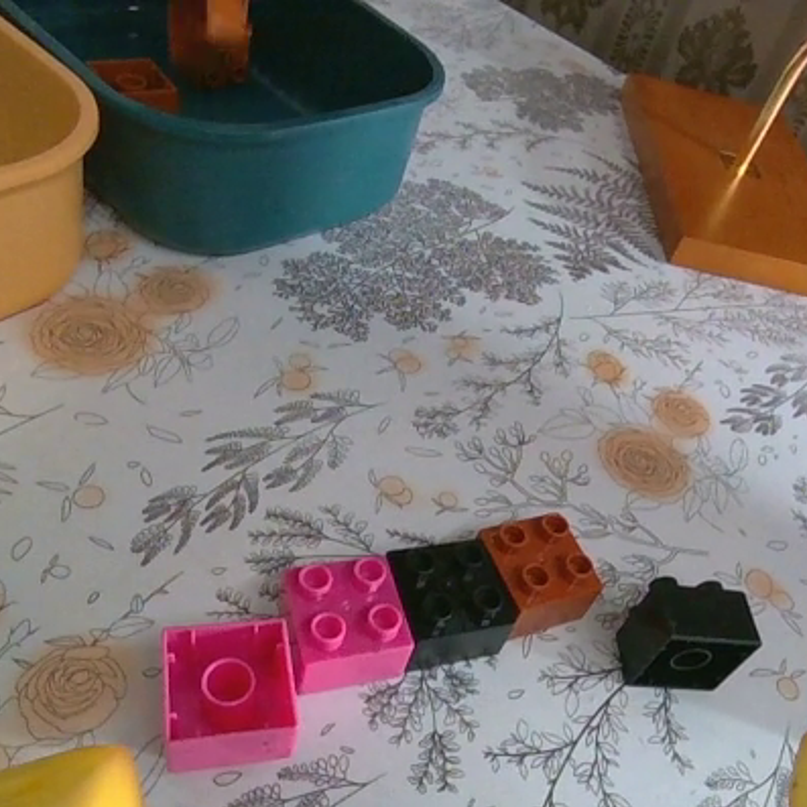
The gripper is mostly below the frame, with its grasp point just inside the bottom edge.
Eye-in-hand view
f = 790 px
Checking alignment with the brown brick located at (539, 572): does the arm go left or right?

right

Should you shift left or right to be lined up with the black brick located at (692, 633)?

right

Approach-axis distance from fingertips to the black brick located at (692, 633), please. Round it.

12 centimeters

